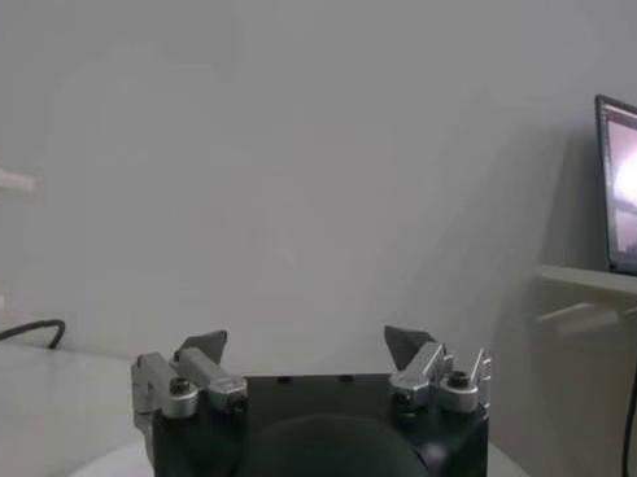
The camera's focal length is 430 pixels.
the point at 252,244 depth value (meters): 0.55
sensor-to-point at 235,261 distance (meters): 0.55
the point at 337,367 range from camera (meters): 0.59
the point at 55,79 depth (from camera) (meters): 0.48
estimated depth of the point at 396,156 (meters): 0.62
the point at 309,305 observed depth (meters): 0.58
the point at 395,144 depth estimate (meters): 0.62
